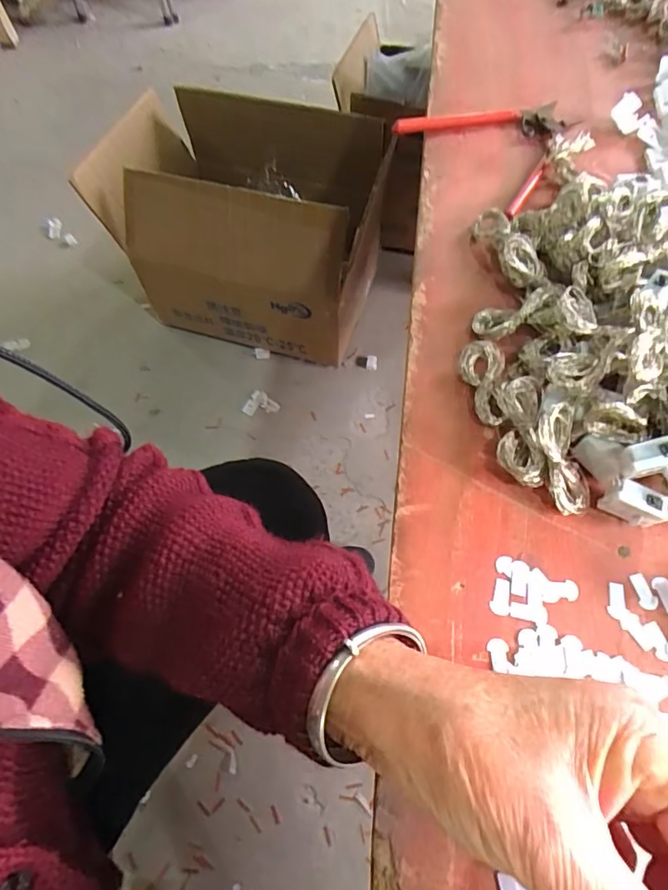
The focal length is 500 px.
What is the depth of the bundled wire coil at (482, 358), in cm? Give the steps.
Endpoints: (476, 340), (476, 387)
Actual size: about 2.9 cm
Apparent size = 387 - 340 = 47 px
Distance from the camera = focal length * actual size / apparent size = 500 * 2.9 / 47 = 30.9 cm
